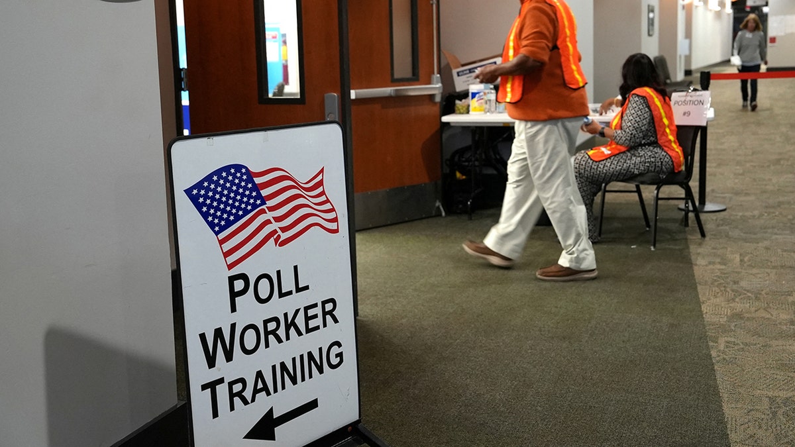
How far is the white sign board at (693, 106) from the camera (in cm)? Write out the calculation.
Opposite edges: (670, 103), (710, 103)
Actual size: about 25.0 cm
Size in the image = 710 - 670 = 40 px
Focal length: about 820 px
Distance = focal length * actual size / size in the image = 820 * 25.0 / 40 = 512.5 cm
